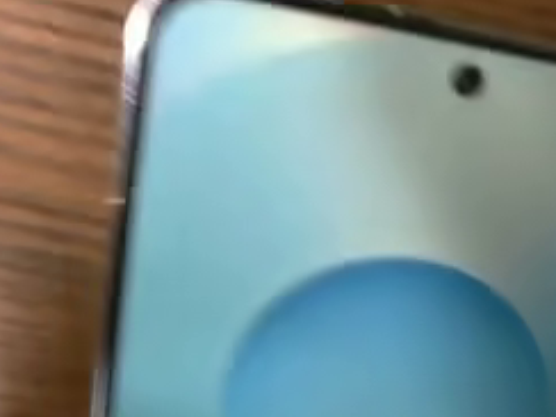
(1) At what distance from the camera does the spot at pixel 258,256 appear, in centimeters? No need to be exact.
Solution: roughly 9 centimeters
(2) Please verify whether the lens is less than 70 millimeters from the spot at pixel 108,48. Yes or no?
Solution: no
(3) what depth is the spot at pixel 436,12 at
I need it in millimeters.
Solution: roughly 85 millimeters
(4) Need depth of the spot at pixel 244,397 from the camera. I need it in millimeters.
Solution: roughly 94 millimeters
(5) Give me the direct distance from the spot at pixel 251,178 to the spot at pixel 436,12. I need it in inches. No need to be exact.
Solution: roughly 1 inch
